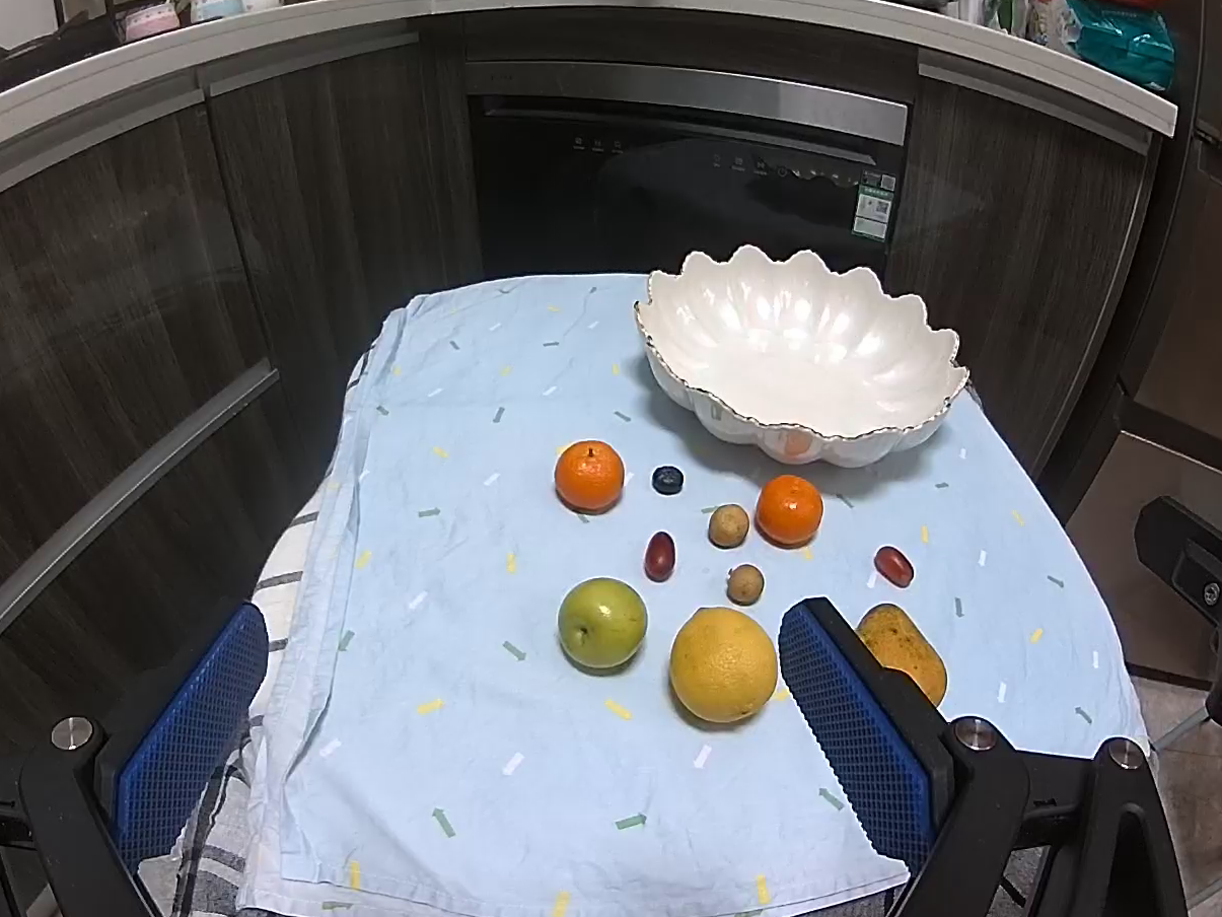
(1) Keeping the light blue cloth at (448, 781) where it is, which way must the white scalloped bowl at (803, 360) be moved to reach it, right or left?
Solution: Left.
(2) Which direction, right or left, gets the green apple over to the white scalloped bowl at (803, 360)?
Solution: Right.
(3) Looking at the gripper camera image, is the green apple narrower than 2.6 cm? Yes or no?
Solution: No.
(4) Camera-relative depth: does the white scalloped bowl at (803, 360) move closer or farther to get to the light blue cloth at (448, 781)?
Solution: Closer.
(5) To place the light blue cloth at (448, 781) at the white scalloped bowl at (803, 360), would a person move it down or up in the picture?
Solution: Up.
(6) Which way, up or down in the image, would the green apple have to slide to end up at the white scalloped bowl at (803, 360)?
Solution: Up.
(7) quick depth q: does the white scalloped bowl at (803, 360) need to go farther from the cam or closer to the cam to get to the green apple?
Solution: Closer.
